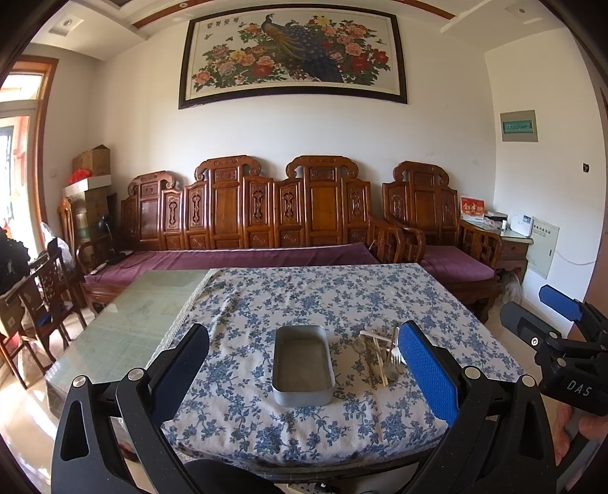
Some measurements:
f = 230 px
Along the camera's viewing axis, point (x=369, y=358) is 51.7 cm out.
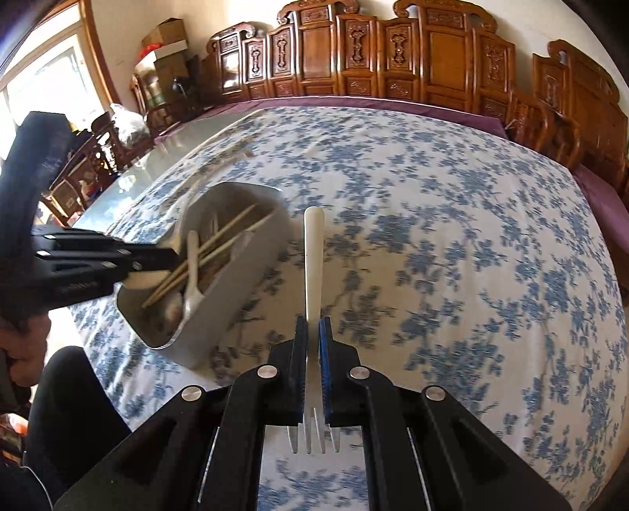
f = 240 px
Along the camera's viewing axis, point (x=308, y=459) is 13.5 cm out.
